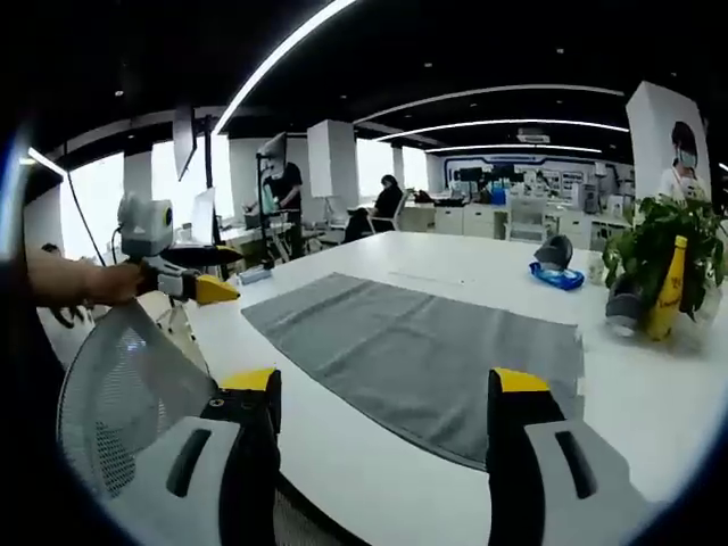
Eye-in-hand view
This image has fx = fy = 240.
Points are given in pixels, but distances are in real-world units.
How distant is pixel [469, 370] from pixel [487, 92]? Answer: ~436.1 cm
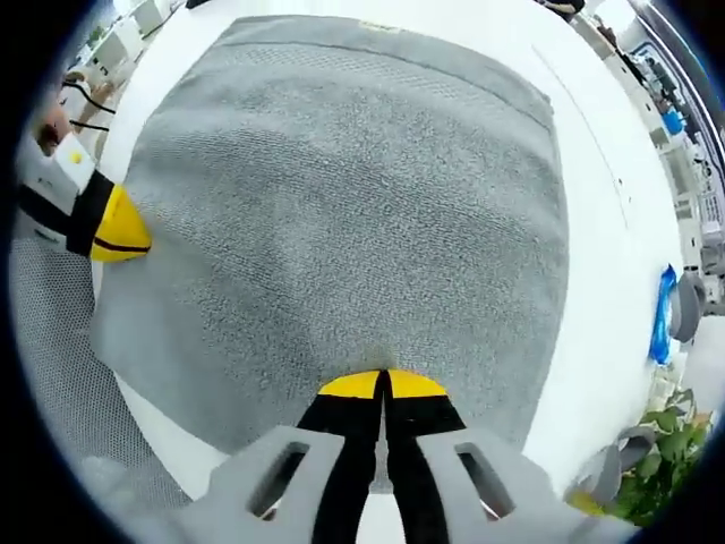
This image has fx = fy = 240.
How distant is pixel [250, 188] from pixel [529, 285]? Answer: ~17.4 cm
